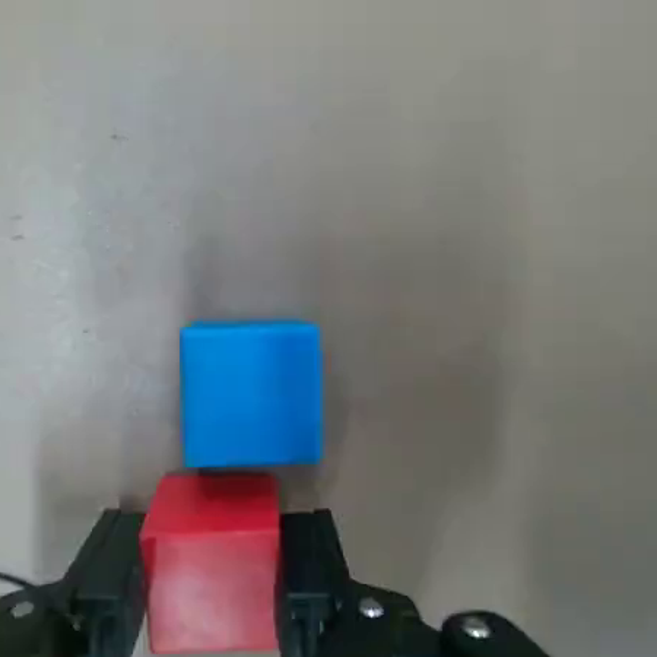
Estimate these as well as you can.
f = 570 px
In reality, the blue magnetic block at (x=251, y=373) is 34 mm wide.
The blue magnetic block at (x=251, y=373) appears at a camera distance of 140 mm.
